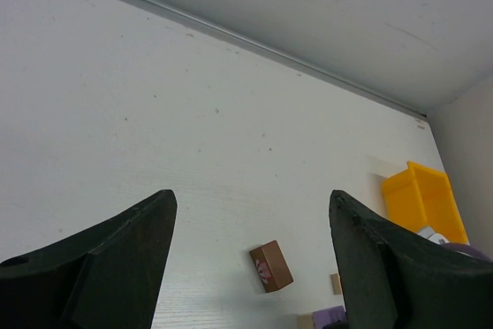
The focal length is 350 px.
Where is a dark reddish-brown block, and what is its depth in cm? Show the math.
Position in the image: (268, 257)
Edge pixels: (262, 246), (280, 288)
Size in pixels = √((280 − 262)² + (288 − 246)²) = 46 px
Physical size ≈ 5.5 cm
Distance = focal length × physical size ÷ size in pixels = 350 × 5.5 ÷ 46 = 41.8 cm
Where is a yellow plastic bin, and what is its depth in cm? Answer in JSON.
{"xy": [417, 194], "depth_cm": 58.9}
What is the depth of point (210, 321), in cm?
38.6
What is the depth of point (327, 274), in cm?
49.1
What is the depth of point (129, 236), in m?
0.101
